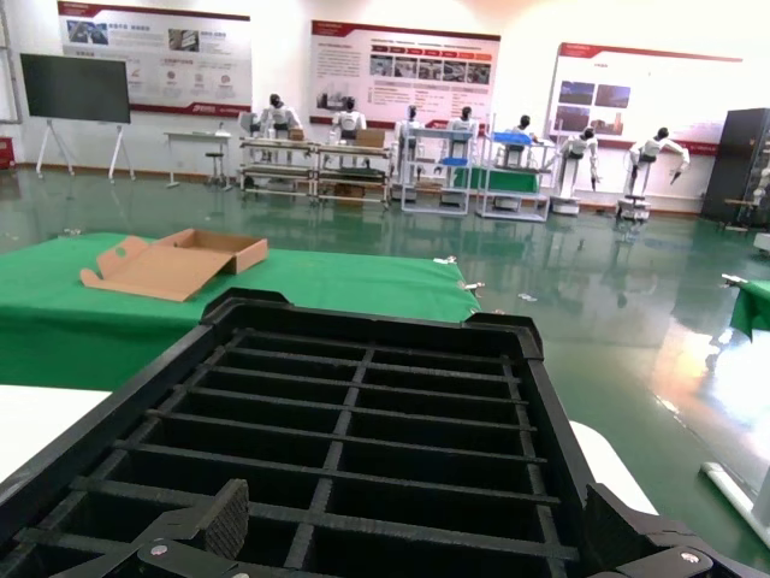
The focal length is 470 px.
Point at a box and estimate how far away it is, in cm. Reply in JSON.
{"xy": [253, 246], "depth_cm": 126.3}
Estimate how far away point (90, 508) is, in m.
0.271
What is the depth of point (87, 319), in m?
0.904
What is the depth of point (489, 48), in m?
7.122
